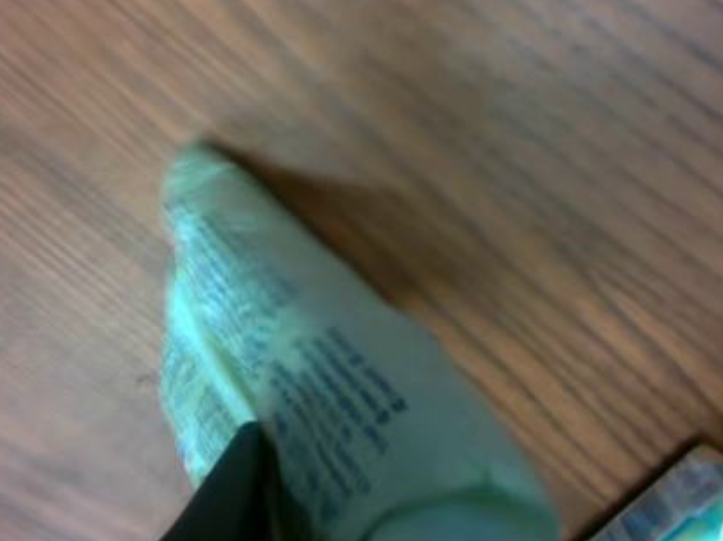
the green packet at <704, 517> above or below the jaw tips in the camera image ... below
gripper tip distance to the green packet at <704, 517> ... 0.12 metres
